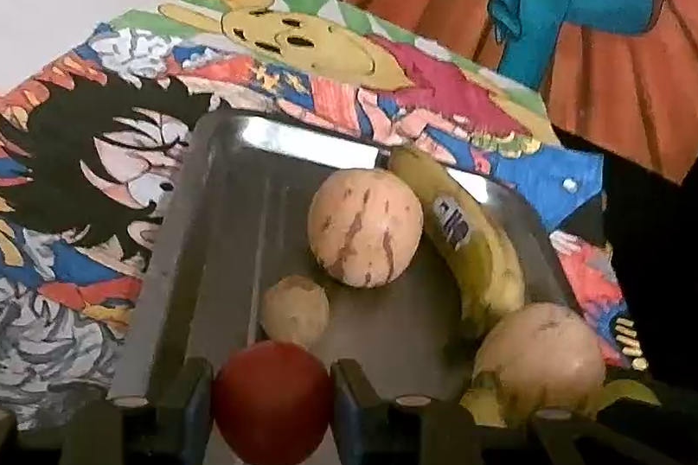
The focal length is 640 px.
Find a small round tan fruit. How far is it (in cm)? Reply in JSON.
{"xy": [362, 214], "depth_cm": 27.0}
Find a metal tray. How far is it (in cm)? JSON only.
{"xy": [233, 233], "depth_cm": 29.6}
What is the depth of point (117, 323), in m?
0.230
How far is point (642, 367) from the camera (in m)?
0.296
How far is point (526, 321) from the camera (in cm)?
23.3
